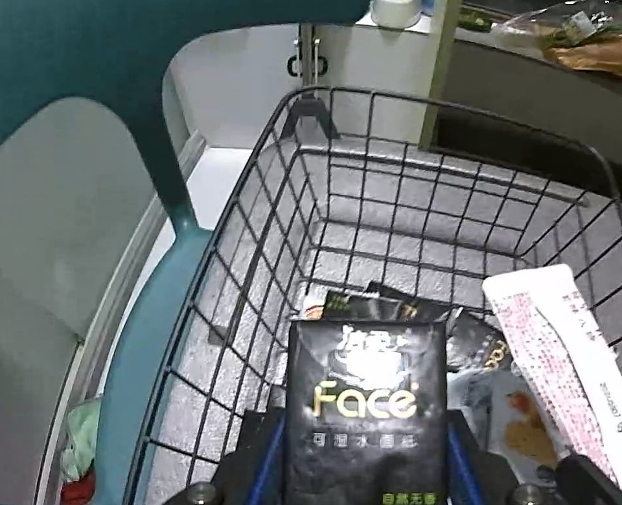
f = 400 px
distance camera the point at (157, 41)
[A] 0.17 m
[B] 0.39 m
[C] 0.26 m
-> [C]
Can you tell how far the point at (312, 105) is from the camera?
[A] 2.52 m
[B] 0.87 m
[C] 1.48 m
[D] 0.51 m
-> [B]
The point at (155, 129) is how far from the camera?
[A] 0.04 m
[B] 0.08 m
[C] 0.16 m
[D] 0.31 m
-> [D]
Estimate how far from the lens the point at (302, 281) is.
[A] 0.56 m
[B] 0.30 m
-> [B]
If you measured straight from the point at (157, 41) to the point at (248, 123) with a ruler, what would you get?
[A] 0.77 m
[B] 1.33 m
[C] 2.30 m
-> [A]
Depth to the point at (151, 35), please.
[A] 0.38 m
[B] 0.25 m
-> [B]
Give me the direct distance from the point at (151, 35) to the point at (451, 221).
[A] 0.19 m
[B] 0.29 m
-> [B]
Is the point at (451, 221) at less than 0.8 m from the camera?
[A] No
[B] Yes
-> [B]
